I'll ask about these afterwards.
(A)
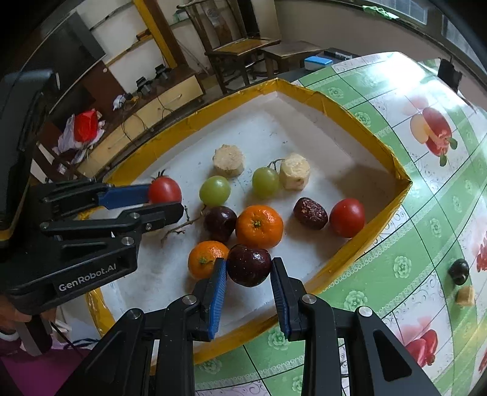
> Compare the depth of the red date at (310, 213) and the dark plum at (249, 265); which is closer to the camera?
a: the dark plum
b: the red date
a
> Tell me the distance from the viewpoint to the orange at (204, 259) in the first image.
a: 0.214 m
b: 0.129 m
b
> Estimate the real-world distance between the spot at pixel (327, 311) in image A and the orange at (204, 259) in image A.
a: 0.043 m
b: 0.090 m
b
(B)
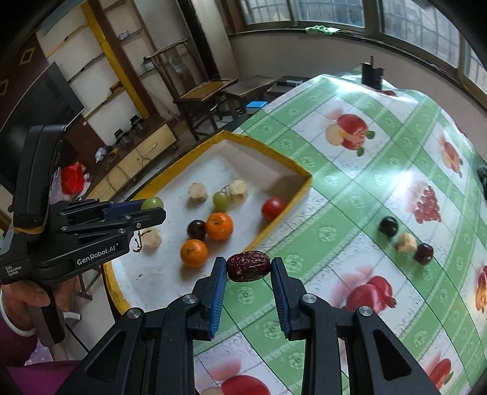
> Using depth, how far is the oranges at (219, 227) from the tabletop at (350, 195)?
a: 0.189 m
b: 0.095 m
a
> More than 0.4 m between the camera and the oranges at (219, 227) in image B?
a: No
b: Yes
a
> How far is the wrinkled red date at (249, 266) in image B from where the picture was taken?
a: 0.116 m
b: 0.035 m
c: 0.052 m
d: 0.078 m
a
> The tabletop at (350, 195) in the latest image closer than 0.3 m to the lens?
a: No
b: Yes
b
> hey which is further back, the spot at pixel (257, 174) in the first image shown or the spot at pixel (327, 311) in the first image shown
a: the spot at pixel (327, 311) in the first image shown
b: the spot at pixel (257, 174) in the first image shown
b
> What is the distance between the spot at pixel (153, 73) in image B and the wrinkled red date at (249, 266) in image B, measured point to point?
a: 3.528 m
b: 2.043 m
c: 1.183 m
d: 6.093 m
b
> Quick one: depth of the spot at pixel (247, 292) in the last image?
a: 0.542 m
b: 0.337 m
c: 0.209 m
c
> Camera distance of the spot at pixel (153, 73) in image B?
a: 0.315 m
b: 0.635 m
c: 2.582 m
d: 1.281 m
d
